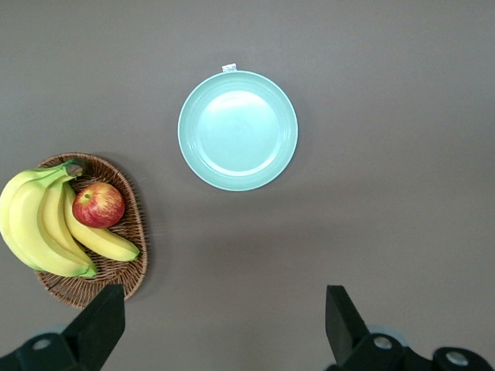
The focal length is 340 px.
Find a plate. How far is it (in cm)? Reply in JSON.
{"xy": [238, 123], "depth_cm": 57.7}
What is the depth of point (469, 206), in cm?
59.0
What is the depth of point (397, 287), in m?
0.609
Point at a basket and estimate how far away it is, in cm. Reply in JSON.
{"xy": [73, 291], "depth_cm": 60.4}
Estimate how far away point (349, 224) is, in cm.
59.8
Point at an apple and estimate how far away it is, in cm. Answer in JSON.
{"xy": [99, 205], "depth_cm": 53.5}
